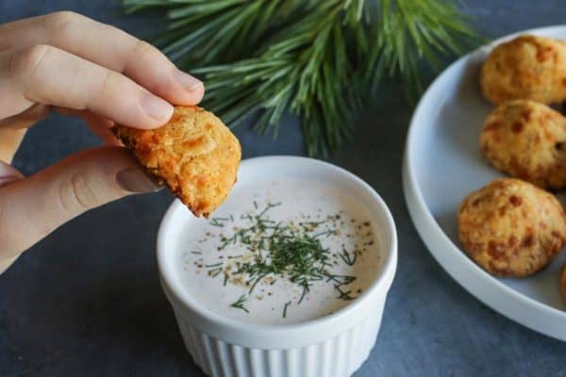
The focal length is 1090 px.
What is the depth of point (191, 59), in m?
0.470
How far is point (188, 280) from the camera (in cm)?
34.8
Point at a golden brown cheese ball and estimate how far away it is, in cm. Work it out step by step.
Pixel: (189, 156)
Opposite edges: (117, 125), (233, 184)
Size in the image = √((233 - 117)² + (184 - 125)²) = 130 px
Real size ≈ 3.8 cm
Depth = focal length · real size / size in the image = 1090 · 3.8 / 130 = 31.9 cm
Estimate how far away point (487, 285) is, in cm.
36.9
